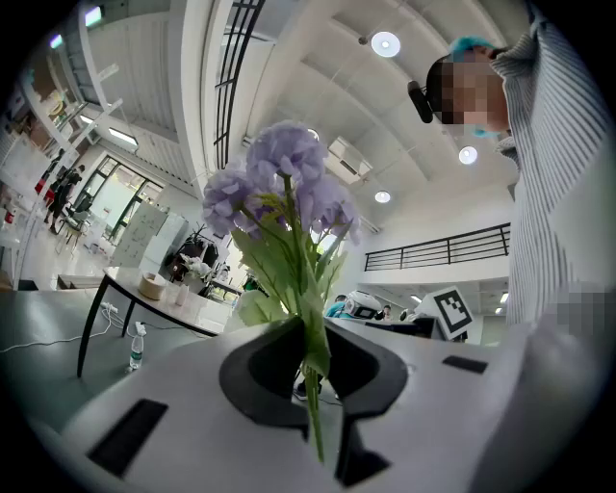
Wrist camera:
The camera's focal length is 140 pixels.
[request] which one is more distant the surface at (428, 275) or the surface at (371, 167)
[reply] The surface at (371, 167).
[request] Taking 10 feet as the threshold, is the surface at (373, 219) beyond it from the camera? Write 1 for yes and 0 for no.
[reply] 1
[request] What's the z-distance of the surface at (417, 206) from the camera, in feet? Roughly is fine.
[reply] 15 feet.
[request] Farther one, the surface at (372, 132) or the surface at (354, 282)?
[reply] The surface at (354, 282).
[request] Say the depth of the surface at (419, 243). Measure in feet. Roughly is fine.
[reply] 14 feet.
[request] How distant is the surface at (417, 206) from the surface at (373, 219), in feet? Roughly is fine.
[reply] 7 feet.
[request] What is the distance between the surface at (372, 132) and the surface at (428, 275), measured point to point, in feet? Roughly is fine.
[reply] 16 feet.
